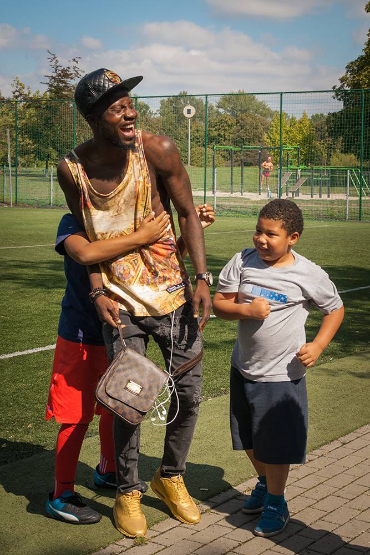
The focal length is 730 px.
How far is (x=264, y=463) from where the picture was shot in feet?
11.7

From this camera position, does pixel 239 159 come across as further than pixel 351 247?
Yes

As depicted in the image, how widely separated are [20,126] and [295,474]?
30.4 m

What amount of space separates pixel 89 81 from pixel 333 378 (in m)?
4.03

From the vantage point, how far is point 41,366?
6676mm

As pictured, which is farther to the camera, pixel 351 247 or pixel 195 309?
pixel 351 247

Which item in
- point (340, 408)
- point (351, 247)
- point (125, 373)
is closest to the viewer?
point (125, 373)

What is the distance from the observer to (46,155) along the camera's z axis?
3269cm

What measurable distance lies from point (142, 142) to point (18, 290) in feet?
25.3

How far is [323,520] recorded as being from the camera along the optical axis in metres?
3.66

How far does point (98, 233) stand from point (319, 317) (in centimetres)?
607

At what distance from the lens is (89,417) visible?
3752mm

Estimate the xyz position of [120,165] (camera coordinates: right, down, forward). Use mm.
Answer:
(-310, -537, 3480)

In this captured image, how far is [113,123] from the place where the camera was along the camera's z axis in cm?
337

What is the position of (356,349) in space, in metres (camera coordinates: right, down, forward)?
(1.81, 0.76, 7.65)

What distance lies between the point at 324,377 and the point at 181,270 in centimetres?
327

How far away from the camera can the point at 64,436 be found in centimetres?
369

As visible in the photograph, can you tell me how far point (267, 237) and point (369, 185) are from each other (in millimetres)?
24782

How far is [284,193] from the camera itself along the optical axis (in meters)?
32.0

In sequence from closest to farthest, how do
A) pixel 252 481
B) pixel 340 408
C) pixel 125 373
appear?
pixel 125 373
pixel 252 481
pixel 340 408

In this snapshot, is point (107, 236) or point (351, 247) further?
point (351, 247)

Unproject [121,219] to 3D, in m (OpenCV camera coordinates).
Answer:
(-0.31, -0.28, 3.51)

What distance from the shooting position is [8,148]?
98.2 feet
